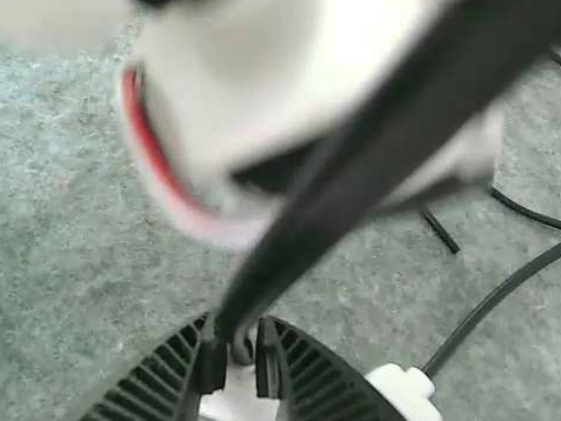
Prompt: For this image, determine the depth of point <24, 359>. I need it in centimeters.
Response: 18

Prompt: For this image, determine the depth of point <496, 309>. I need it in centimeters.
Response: 22

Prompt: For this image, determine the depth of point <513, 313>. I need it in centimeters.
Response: 22

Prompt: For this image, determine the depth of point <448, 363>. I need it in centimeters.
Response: 21

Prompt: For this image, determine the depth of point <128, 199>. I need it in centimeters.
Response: 22

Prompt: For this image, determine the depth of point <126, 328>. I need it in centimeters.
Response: 19

